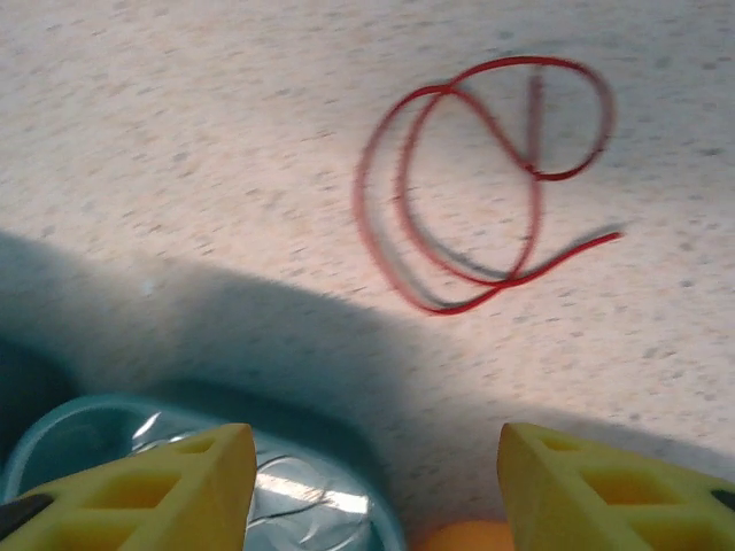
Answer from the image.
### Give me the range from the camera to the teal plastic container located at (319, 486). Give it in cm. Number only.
22.7

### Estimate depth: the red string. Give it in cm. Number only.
21.6

